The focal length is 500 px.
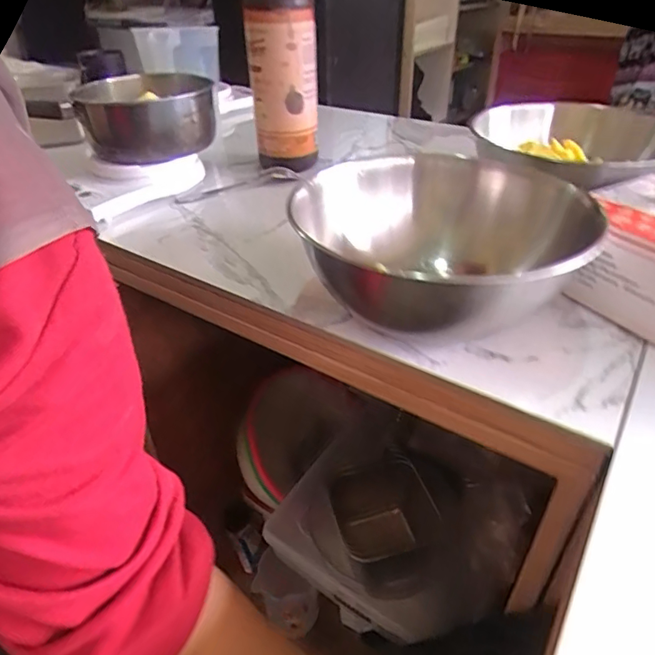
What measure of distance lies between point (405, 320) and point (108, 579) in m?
0.23

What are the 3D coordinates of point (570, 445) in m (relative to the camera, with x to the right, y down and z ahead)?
(0.150, 0.073, 0.309)

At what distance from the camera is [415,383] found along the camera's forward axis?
1.189 ft

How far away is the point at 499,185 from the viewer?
1.382 ft

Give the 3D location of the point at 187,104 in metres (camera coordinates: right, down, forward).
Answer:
(-0.165, -0.263, 0.587)

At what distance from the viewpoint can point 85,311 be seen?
18.8 centimetres

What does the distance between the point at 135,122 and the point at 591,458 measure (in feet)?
1.83

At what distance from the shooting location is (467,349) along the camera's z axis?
1.220ft

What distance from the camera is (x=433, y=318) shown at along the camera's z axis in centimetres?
33.1

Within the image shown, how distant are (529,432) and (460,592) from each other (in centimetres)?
28.5

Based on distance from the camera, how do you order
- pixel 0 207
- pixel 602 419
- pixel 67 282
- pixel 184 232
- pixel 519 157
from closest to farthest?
pixel 0 207 < pixel 67 282 < pixel 602 419 < pixel 519 157 < pixel 184 232

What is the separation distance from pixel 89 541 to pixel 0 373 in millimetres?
119

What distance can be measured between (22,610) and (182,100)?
525 millimetres

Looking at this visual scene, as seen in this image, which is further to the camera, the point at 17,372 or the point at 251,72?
the point at 251,72

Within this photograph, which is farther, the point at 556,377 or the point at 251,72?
the point at 251,72

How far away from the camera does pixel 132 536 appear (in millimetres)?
266

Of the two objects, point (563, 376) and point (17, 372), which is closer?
point (17, 372)

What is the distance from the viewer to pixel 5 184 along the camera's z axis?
0.16 meters

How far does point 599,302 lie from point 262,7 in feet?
1.54

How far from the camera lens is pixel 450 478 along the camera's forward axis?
0.64 m

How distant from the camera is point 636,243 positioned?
13.40 inches

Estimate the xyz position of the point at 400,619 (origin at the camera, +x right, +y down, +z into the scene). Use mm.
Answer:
(80, 318, 543)

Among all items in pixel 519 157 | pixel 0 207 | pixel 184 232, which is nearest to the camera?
pixel 0 207
